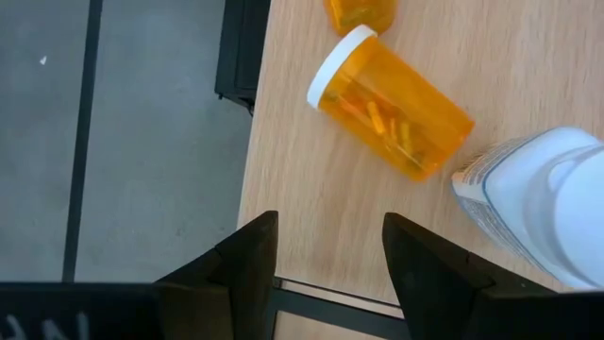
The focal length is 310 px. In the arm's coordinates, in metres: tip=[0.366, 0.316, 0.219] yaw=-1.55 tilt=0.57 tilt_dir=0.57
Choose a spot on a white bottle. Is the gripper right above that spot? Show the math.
White bottle: at (538, 204)
Spot straight below the gripper: (359, 221)
Gap right in the image: about 0.061 m
Gap up in the image: about 0.007 m
Image right, in the arm's axes = (cos(yaw), sin(yaw)) = (cos(-1.55), sin(-1.55)) = (0.021, -1.000)
Image up, in the arm's axes = (-sin(yaw), cos(yaw)) = (1.000, 0.021)
Move = gap right * image right + gap up * image up = 0.061 * (0.021, -1.000) + 0.007 * (1.000, 0.021) = (0.008, -0.061) m
Goal = tip + move = (0.366, 0.316) + (0.008, -0.061) = (0.374, 0.255) m
Length of the move = sqrt(0.008^2 + (-0.061)^2) = 0.062 m
Lined up (within 0.02 m)? 0.062 >= 0.02, so no
